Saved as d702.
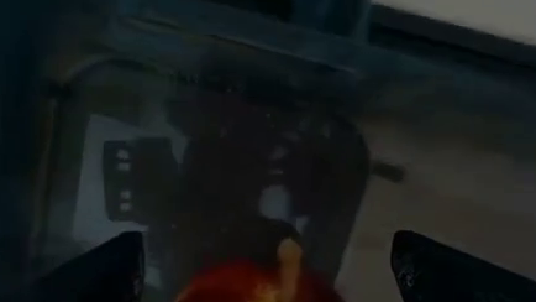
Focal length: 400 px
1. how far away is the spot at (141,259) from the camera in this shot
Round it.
4 inches
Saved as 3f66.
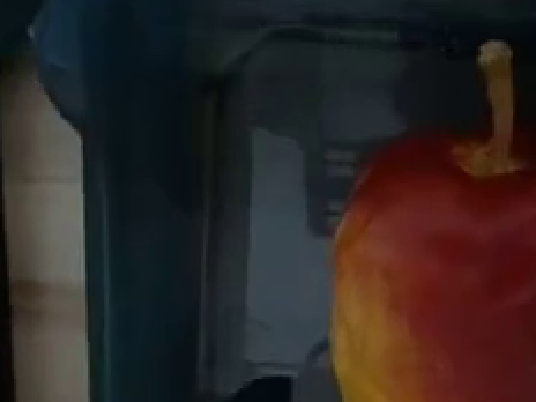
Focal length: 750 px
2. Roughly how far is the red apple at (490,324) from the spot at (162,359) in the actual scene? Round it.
4 inches
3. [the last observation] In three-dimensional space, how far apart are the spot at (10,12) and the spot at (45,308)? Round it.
3 inches
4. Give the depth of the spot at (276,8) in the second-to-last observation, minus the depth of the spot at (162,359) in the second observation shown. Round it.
-3 inches
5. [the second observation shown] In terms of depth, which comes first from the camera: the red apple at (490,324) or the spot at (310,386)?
the red apple at (490,324)
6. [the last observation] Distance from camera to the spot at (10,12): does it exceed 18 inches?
no
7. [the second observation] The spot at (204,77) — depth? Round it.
8 inches
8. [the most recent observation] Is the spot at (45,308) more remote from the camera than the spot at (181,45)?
yes
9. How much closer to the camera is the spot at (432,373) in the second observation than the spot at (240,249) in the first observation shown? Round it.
1 inch
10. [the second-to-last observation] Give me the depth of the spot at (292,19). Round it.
5 inches
